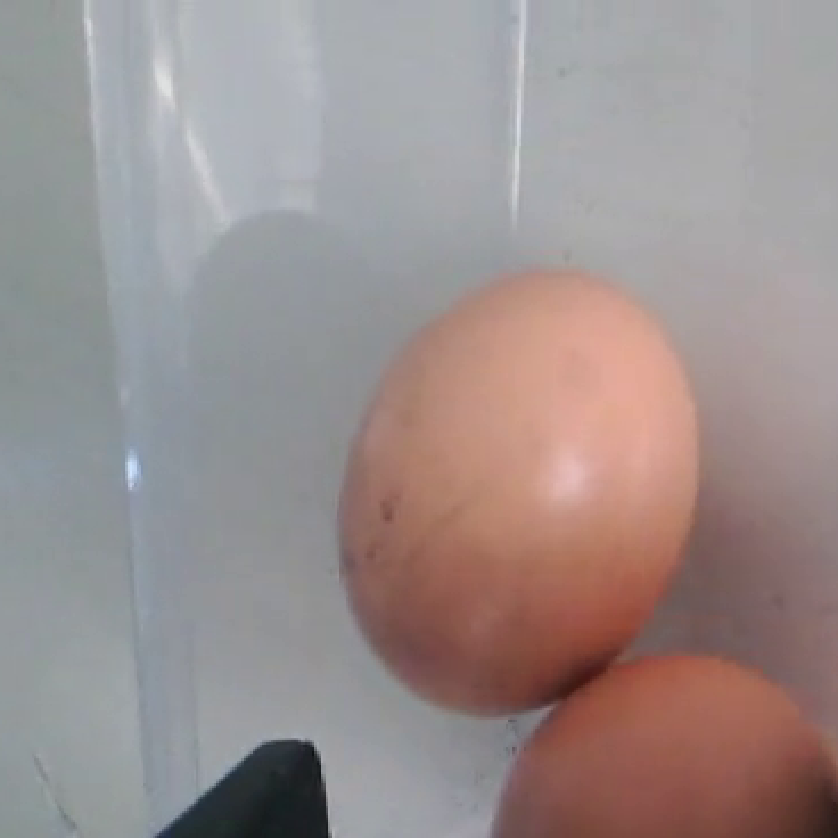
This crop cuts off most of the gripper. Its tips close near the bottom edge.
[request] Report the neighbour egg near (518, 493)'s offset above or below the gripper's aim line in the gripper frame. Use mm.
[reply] Up 33 mm
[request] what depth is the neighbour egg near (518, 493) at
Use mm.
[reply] ~118 mm
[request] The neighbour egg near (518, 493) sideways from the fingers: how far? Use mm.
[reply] Left 8 mm
